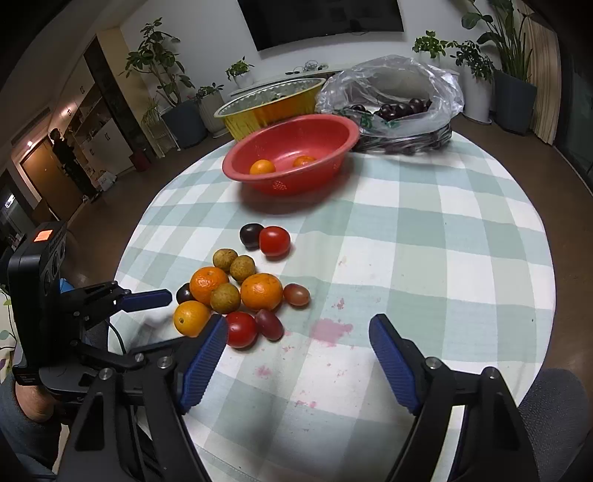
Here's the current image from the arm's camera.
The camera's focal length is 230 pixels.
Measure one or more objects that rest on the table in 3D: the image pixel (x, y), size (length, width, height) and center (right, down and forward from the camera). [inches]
red grape: [269, 325]; [0.9, 0.7, 0.8]; [-0.8, 2.8, 6.9] in
red tomato: [274, 241]; [1.1, 0.9, 1.0]; [-0.8, 0.2, 9.0] in

